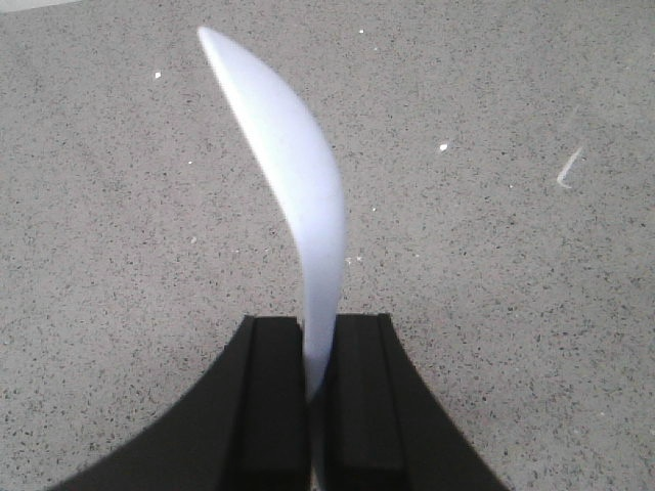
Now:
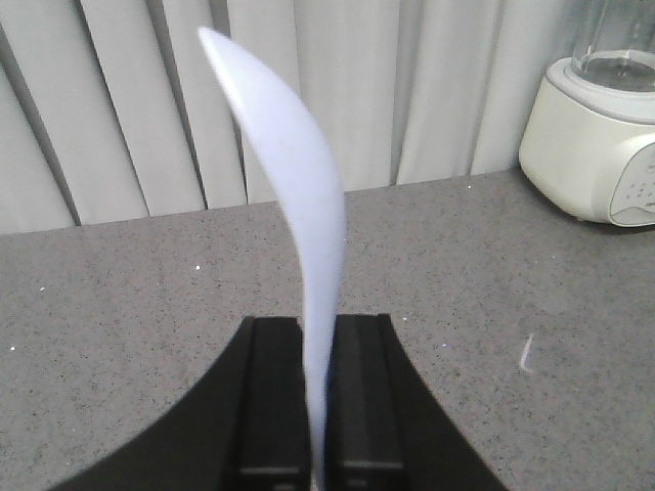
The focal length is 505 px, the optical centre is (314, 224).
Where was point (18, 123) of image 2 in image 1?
out of view
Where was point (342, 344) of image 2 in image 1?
on the gripper
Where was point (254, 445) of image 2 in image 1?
on the gripper
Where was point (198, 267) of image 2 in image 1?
[157, 75]
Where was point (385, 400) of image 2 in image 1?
on the gripper
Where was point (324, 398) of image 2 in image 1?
moved
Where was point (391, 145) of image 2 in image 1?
out of view
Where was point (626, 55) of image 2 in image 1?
out of view
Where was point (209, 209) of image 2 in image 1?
out of view
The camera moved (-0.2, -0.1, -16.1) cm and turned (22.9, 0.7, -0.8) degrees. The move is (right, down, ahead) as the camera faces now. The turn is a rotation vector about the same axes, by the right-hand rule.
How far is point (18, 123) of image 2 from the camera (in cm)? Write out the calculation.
In image 1: out of view, so can't triangulate
Estimated depth ≈ 63.0 cm
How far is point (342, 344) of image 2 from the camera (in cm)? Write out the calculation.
In image 1: it moves with the camera, so can't triangulate
Estimated depth ≈ 10.2 cm
